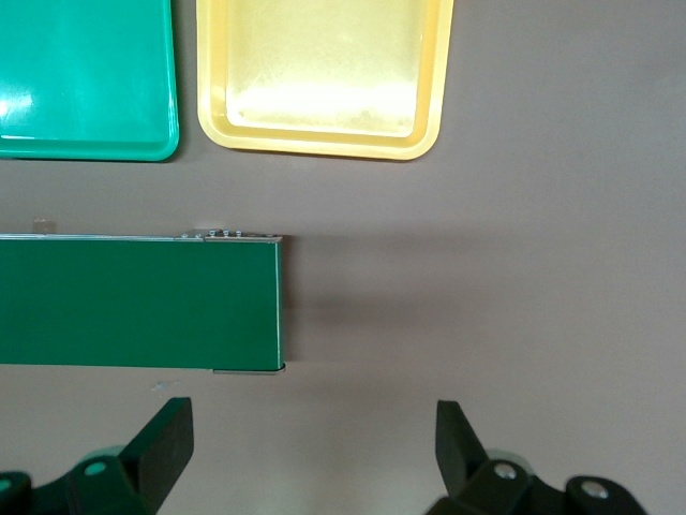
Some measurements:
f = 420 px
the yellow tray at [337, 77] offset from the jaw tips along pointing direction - 33.2 cm.
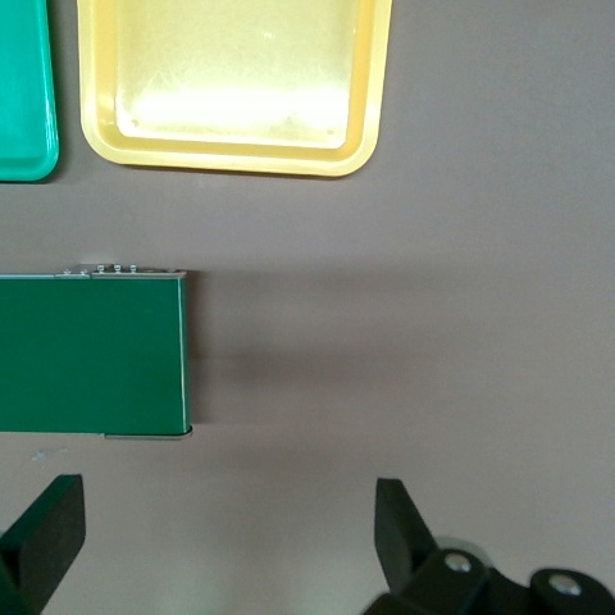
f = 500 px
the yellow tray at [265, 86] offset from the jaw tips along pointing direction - 32.1 cm.
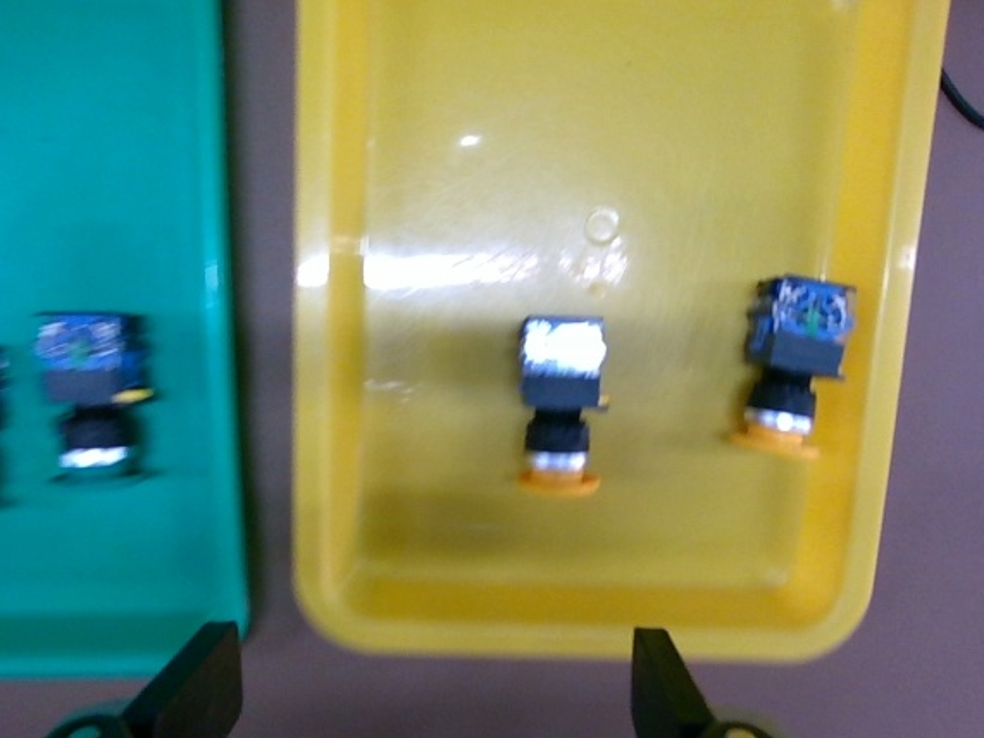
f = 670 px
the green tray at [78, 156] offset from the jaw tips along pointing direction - 15.3 cm.
